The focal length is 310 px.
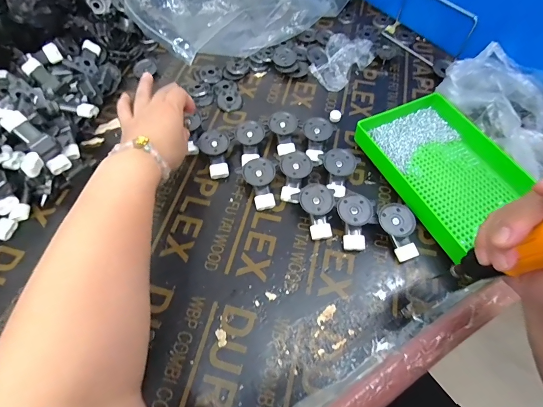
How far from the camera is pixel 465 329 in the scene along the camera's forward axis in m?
0.334

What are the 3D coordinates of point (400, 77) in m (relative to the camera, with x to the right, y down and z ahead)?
(0.227, -0.223, 0.545)

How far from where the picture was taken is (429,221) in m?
0.375

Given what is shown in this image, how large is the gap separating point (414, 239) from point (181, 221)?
301 mm

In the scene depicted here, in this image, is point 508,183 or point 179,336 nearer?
point 179,336

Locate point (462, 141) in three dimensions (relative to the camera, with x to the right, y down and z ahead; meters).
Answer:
(0.277, -0.090, 0.450)

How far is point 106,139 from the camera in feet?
1.577

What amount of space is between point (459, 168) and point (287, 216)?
0.250m

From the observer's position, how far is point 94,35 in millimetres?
512

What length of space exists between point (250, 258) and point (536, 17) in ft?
1.714

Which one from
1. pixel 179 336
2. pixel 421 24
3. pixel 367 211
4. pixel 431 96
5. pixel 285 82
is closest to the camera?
pixel 179 336

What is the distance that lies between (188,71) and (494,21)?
1.698ft

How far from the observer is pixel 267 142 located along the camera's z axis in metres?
0.480

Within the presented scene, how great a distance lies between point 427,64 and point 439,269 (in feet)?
1.289

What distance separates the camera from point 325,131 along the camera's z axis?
1.469ft

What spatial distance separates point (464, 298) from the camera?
1.141ft

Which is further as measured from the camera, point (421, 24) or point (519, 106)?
point (421, 24)

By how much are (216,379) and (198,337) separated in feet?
0.151

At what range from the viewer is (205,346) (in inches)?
12.96

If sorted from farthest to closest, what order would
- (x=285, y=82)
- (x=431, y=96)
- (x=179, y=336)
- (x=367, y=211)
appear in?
(x=285, y=82) → (x=431, y=96) → (x=367, y=211) → (x=179, y=336)

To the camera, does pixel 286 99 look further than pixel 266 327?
Yes

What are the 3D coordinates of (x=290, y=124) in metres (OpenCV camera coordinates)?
(0.029, -0.117, 0.457)

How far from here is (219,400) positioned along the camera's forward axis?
304mm
